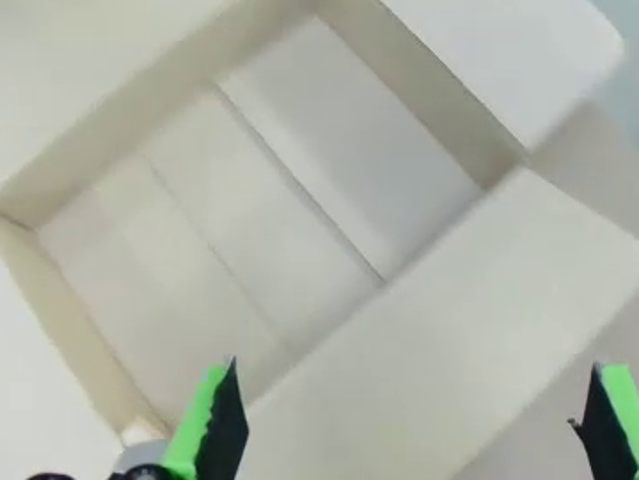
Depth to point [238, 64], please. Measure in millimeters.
The distance from the camera to point [238, 64] is 588 mm.
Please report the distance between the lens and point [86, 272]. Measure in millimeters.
The estimated depth of point [86, 272] from the camera is 562 mm.
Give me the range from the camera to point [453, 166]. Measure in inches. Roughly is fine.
Point [453, 166] appears at a camera distance of 21 in.
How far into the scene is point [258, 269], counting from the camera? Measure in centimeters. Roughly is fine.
Point [258, 269] lies at roughly 54 cm from the camera.
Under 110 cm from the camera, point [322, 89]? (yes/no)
yes
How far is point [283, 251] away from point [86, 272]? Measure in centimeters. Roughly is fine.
In the real scene, point [283, 251] and point [86, 272] are separated by 18 cm, point to point.
